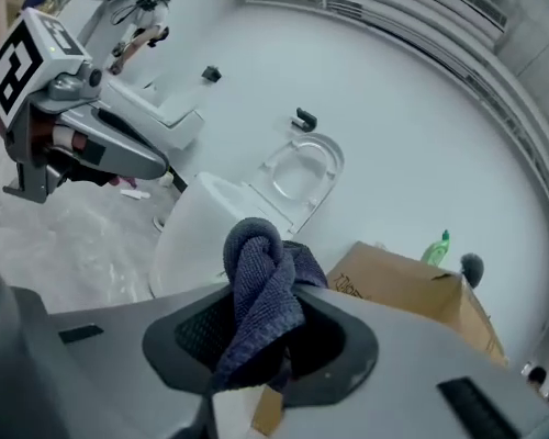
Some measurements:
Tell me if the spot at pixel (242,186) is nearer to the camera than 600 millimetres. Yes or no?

no

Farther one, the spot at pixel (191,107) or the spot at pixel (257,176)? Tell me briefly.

Probably the spot at pixel (191,107).

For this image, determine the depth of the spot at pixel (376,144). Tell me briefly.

Close to 1024 millimetres.

